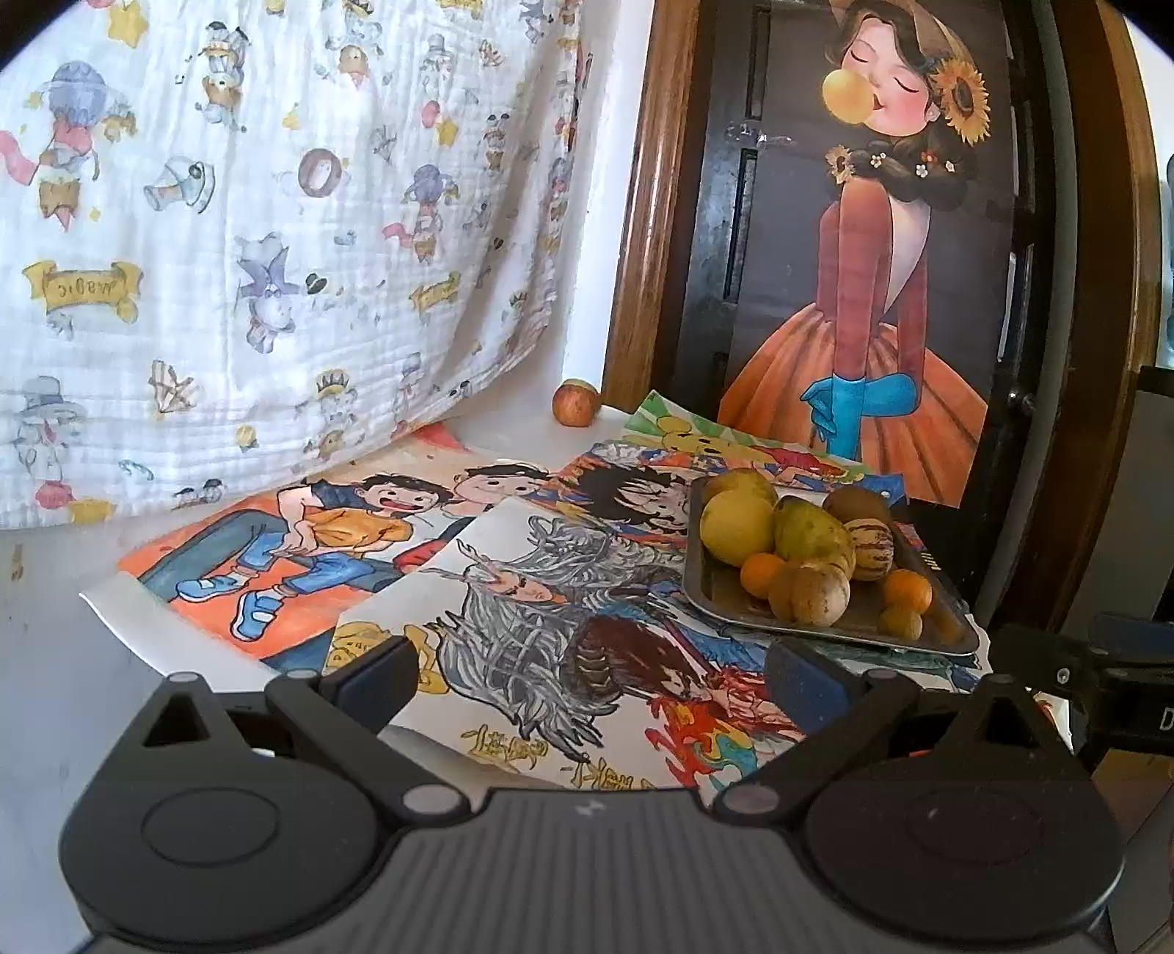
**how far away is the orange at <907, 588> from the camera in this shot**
Approximately 32.4 cm.

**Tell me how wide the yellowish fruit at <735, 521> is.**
My estimate is 5.1 cm.

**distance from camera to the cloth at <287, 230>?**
Approximately 26.8 cm.

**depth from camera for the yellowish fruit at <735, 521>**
36.4 cm or so.

